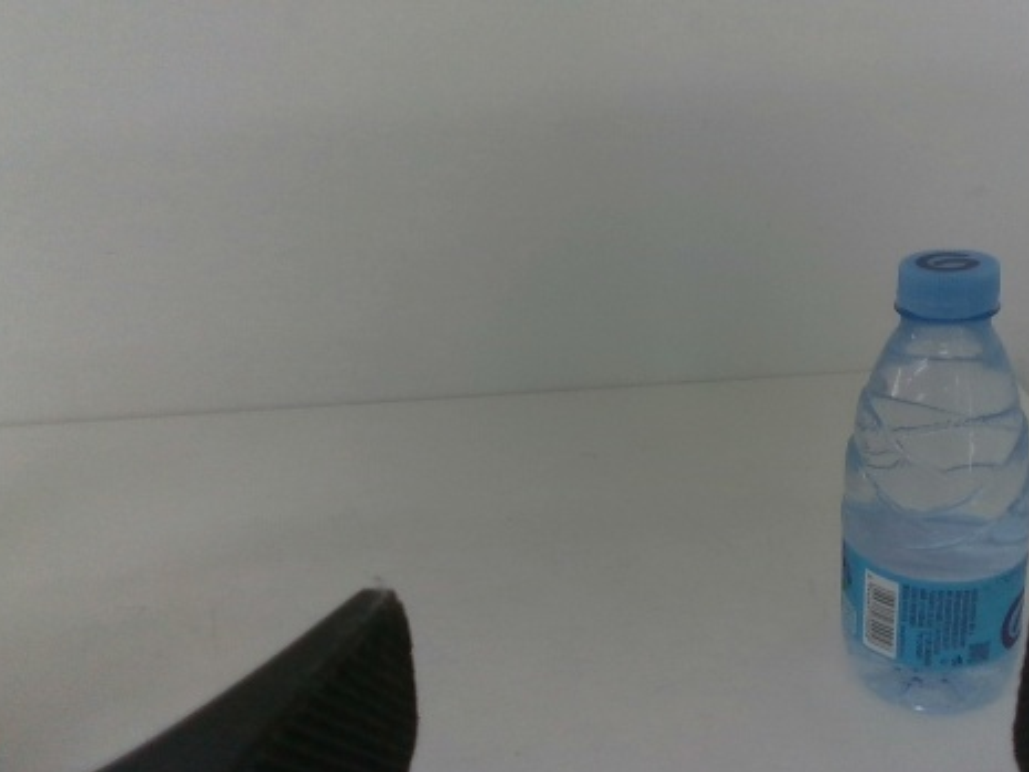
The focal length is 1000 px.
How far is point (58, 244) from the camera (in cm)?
60.7
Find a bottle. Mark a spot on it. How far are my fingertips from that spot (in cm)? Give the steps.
Where the fingertips would meet: at (719, 662), depth ≈ 11.9 cm
Bottle: at (937, 505), depth ≈ 33.7 cm
Forward = object depth - fingertip depth = 33.7 - 11.9 = 21.8 cm
Right of the fingertips ≈ 8.5 cm
Down from the fingertips ≈ 0.5 cm
Distance = √(forward² + right² + down²) = √(21.8² + 8.5² + 0.5²) = 23.4 cm
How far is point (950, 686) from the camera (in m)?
0.36
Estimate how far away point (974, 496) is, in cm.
33.5
